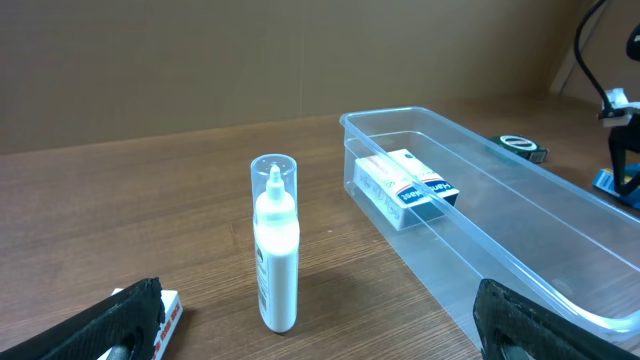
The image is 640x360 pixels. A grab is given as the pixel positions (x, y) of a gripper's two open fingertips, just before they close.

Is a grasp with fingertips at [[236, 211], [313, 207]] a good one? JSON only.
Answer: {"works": true}

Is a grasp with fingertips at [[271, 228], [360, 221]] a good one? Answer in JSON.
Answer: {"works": false, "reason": "slips"}

